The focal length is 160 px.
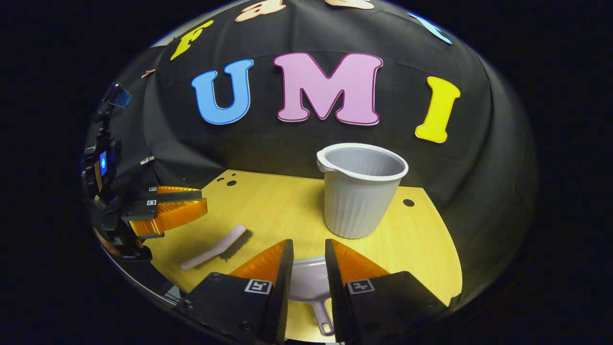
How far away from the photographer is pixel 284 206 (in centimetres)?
60.4

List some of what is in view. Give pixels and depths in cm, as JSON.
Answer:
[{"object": "mauve dustpan", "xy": [306, 282], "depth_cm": 29.1}, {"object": "yellow wooden desktop", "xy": [283, 206], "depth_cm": 60.4}, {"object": "small pale broom", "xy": [229, 239], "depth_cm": 35.9}, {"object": "pale grey ribbed garbage bin", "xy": [362, 191], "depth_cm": 30.8}]

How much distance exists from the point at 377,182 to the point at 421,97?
1.364 ft

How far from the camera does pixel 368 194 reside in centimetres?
30.8

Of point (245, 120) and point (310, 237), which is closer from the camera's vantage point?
point (310, 237)

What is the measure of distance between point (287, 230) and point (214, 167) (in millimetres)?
641

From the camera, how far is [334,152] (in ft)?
1.428

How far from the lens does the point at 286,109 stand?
1.650ft

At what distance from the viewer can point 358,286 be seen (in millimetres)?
62

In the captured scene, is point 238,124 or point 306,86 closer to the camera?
point 306,86

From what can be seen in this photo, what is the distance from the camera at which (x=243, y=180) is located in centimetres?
80.2

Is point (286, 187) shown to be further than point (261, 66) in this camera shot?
Yes

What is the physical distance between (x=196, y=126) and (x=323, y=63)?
0.686 m

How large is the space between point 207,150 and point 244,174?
281 mm

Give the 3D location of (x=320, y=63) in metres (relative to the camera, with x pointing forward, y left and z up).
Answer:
(0.359, -0.040, 0.408)

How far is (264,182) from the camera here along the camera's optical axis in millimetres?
782

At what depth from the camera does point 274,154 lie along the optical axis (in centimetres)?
67.2

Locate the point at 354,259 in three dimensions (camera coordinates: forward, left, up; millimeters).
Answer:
(104, -39, -77)
